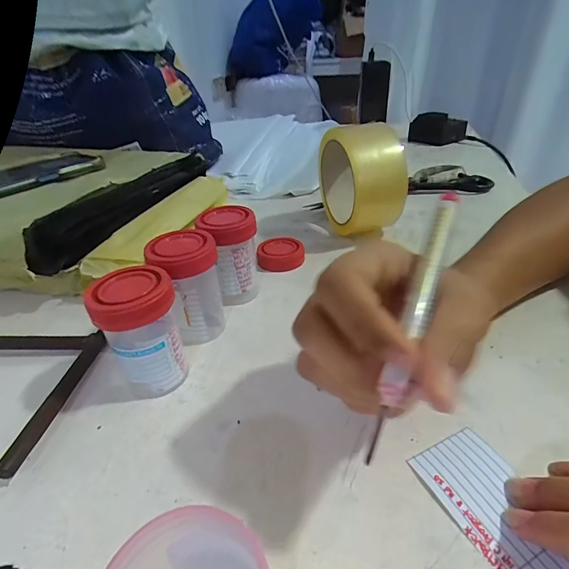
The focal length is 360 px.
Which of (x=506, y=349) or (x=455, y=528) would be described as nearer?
(x=455, y=528)

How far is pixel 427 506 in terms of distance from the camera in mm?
151

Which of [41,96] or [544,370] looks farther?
[41,96]

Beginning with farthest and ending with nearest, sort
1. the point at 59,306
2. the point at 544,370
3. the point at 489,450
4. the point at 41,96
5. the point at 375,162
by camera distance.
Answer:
the point at 41,96 > the point at 375,162 > the point at 59,306 > the point at 544,370 > the point at 489,450

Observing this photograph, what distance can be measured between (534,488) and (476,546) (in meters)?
0.034

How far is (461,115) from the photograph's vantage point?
1.088 m

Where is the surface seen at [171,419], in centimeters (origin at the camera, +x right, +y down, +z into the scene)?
(-6.2, 7.4, 19.6)

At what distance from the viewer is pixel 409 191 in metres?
0.451

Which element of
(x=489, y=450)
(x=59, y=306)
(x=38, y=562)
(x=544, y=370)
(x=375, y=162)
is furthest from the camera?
(x=375, y=162)

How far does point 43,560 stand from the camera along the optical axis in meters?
0.143

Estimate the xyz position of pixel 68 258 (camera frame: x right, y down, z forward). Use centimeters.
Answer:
(-16.7, -2.0, 27.7)

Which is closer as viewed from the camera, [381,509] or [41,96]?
[381,509]

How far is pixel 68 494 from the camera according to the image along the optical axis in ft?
0.542

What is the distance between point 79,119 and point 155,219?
0.216 m

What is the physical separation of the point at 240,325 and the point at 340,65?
1800 mm

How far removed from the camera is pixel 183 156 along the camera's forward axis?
1.333 ft

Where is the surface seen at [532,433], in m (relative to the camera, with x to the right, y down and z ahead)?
(0.122, 0.073, 0.176)

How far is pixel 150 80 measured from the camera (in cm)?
46.0

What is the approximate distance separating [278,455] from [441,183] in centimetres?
41.7

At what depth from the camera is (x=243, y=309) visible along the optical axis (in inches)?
10.98

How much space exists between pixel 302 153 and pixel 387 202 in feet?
1.902

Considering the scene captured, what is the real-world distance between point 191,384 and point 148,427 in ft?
0.108

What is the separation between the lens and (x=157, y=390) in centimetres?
20.8
